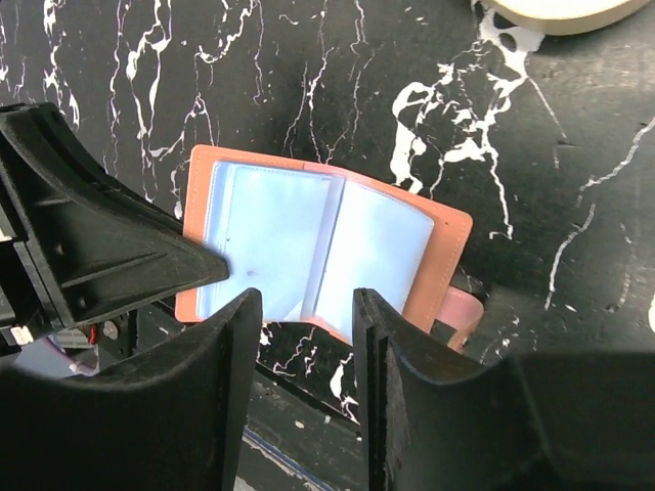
Prompt: I want to know how far point (136, 154) is from the camera. Answer in centimeters.
Response: 31.6

Prompt: I want to know how far point (27, 53) is from the camera. Answer in centimeters.
Response: 35.5

Prompt: I want to know how far point (35, 252) is from the camera. Answer in centimeters.
Response: 17.6

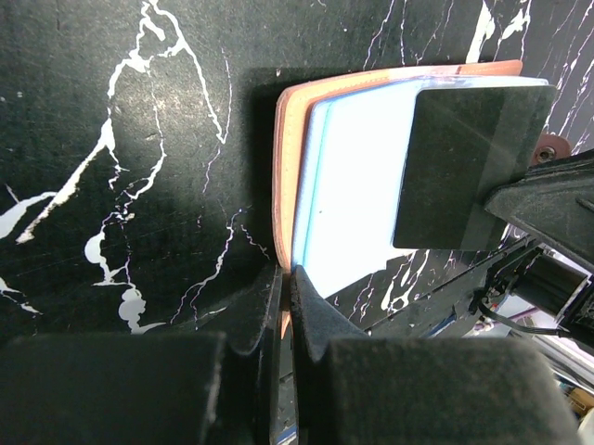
Prompt: I want to know how far point (131, 84) is from the camera. Answer in centimeters.
Response: 8.6

Prompt: I want to know how far point (186, 325) is from the camera. Answer in centimeters.
Response: 13.7

Prompt: I want to know how far point (172, 266) is from the camera. Answer in centimeters.
Response: 12.0

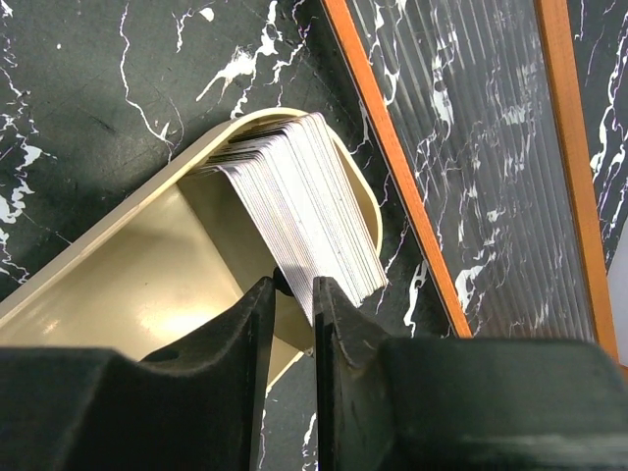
Prompt: I want to know how far point (62, 124) is from the camera. Answer in centimeters.
Response: 15.6

Prompt: I want to know how far point (173, 210) is from the camera. Answer in centimeters.
Response: 18.0

Prompt: I want to know how far point (41, 167) is from the camera. Answer in centimeters.
Response: 15.5

